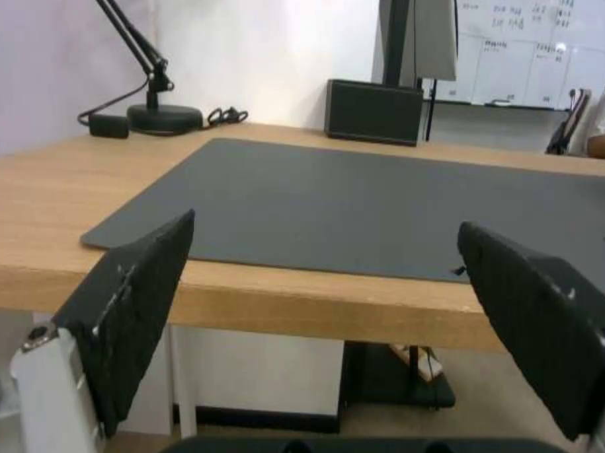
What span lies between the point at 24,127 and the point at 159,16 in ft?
1.365

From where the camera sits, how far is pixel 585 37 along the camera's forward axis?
2731mm

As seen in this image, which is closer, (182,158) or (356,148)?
(182,158)

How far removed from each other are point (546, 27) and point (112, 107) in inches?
131.04

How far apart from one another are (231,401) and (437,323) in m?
1.045

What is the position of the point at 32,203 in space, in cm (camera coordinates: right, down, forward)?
(-25.2, -1.6, 29.3)

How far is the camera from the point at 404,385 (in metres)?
1.282

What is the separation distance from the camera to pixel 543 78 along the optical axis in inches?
109.65

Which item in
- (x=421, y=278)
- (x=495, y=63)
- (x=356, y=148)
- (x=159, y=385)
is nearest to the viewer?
(x=421, y=278)

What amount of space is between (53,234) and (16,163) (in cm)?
21.9

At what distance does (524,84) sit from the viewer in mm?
2781

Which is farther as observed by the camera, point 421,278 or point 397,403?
point 397,403

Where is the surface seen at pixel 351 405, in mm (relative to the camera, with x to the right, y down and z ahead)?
(196, 536, 1269)

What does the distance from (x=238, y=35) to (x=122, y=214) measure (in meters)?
0.625

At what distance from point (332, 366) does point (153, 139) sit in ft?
2.601

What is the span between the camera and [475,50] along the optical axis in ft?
8.895

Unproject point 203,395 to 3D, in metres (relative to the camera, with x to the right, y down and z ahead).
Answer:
(-0.340, 0.441, 1.100)

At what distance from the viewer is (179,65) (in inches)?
32.12

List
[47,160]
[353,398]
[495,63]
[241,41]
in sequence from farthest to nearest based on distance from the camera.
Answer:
[495,63] > [353,398] > [241,41] > [47,160]

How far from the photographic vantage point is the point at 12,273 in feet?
0.695

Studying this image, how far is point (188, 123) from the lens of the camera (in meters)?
0.654

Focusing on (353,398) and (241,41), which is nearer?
(241,41)

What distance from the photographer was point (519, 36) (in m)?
2.696
